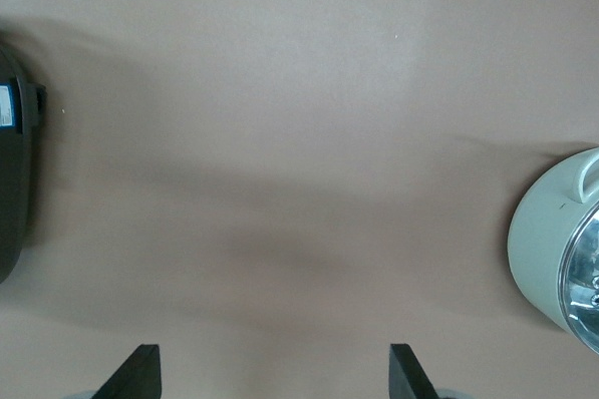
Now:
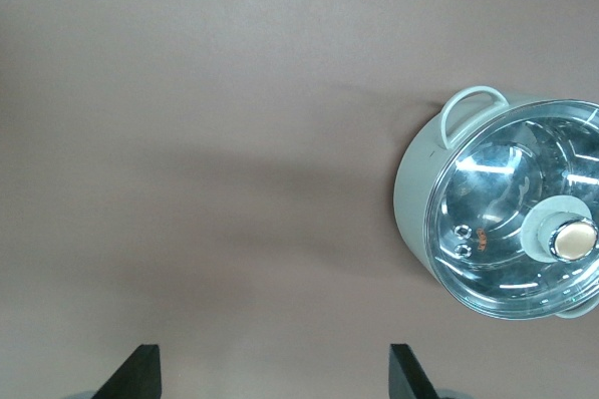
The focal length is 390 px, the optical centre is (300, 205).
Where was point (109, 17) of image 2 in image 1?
[255, 75]
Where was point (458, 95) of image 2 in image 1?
[598, 154]
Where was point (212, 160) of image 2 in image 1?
[335, 204]
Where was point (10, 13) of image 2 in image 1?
[171, 72]
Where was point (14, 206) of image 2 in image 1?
[151, 240]
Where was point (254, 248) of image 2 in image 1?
[367, 286]
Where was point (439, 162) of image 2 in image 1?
[575, 215]
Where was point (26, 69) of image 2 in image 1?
[177, 120]
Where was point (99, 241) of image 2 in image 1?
[224, 275]
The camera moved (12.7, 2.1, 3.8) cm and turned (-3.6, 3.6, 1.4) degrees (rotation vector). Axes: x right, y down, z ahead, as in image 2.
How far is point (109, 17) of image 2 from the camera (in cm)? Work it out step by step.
Same point in image 1: (255, 75)
Lens distortion: small
With the camera's turn undone = (255, 75) rotated by (3.6, -3.6, -1.4) degrees = (225, 47)
Disparity in x = 225 - 109 = 116 px
Pixels from centre = 225 - 300 = -75 px
Depth = (focal length × move right - pixels from centre × move ahead) / disparity = (390 × 12.7 - (-75) × 3.8) / 116 = (4953 - (-285)) / 116 = 5238 / 116 = 45.2 cm
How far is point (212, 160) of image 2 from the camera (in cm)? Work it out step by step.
Same point in image 1: (335, 204)
Lens distortion: small
With the camera's turn undone = (335, 204) rotated by (3.6, -3.6, -1.4) degrees = (310, 179)
Disparity in x = 310 - 212 = 98 px
Pixels from centre = 310 - 300 = 10 px
Depth = (focal length × move right - pixels from centre × move ahead) / disparity = (390 × 12.7 - 10 × 3.8) / 98 = (4953 - 38) / 98 = 4915 / 98 = 50.2 cm
